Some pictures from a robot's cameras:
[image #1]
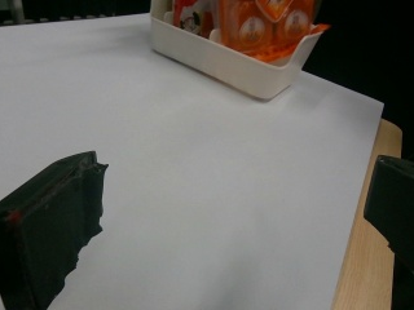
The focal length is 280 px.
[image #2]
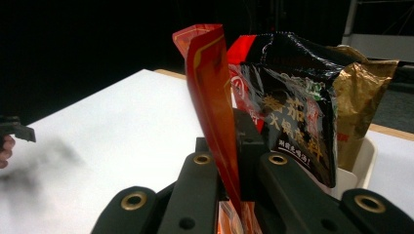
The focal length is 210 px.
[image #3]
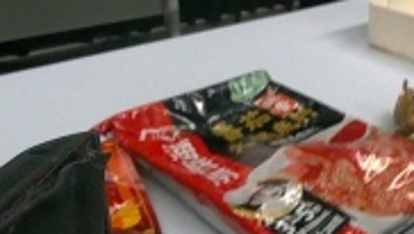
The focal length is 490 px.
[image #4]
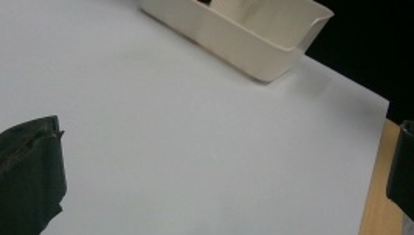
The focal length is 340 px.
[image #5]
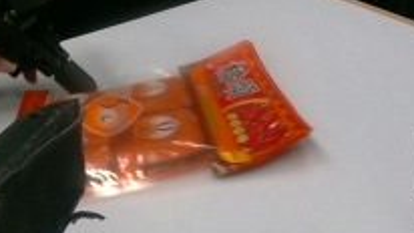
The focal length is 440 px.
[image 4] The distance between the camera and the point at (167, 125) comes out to 27.3cm.
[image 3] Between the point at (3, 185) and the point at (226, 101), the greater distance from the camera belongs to the point at (226, 101).
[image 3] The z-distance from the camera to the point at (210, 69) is 49.2cm.
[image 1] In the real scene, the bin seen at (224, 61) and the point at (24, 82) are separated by 23.6cm, point to point.
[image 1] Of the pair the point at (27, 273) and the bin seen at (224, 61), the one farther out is the bin seen at (224, 61).
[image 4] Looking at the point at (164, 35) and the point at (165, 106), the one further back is the point at (164, 35).
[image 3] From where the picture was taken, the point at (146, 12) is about 200.1cm away.
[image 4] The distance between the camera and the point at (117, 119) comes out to 25.5cm.
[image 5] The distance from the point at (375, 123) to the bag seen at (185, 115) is 17.4cm.
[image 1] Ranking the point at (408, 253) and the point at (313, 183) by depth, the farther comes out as the point at (313, 183).
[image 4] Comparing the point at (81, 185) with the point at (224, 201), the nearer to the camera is the point at (81, 185).
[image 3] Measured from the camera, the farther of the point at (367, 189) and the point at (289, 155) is the point at (289, 155).
